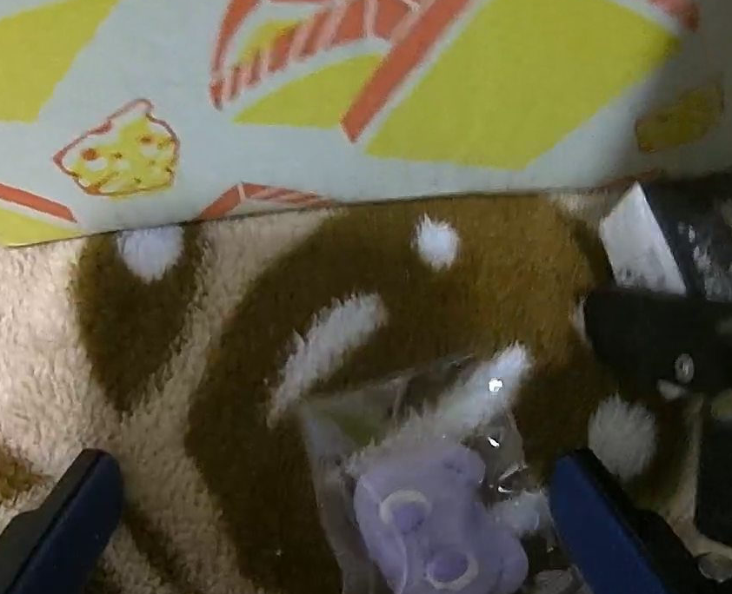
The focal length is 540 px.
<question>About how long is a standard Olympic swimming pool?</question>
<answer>50 metres</answer>
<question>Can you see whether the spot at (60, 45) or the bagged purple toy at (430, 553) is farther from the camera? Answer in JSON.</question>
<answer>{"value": "bagged purple toy at (430, 553)"}</answer>
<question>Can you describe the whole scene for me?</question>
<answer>A light purple item in a clear plastic bag lies on a fuzzy brown and beige fabric with white marks. A pale surface printed with yellow and red shapes runs along the top, and some dark objects sit at the right. Two dark blue gripper fingers reach in from the bottom corners.</answer>
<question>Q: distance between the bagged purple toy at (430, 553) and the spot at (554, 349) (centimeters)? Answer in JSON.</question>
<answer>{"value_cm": 5.5}</answer>
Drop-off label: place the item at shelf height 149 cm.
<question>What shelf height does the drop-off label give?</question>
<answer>The label gives a shelf height of 149 cm.</answer>
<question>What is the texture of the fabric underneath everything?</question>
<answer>Soft and fuzzy</answer>
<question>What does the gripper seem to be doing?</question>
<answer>Getting ready to pick something up</answer>
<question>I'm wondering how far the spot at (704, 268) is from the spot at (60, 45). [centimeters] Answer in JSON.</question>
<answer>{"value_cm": 13.1}</answer>
